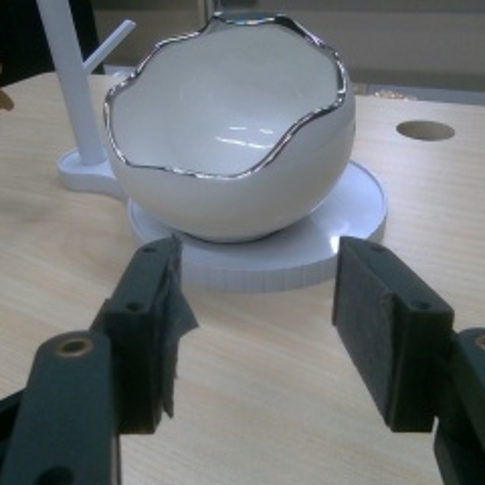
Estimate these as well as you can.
The distance between the lens and the bowl near (231, 108) is 28.2 cm.
In reality, the bowl near (231, 108) is 12.1 cm wide.
